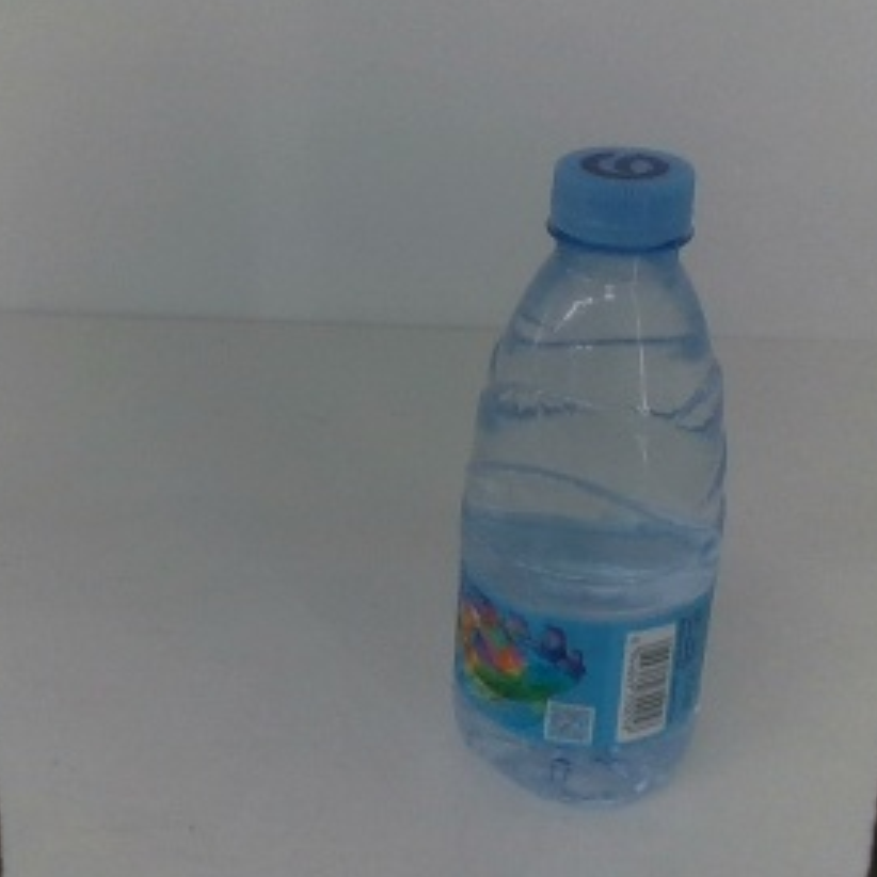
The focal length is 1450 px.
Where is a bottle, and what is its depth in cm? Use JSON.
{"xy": [593, 494], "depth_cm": 34.2}
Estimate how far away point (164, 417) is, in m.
0.579
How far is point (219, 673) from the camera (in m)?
0.436
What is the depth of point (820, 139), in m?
0.601
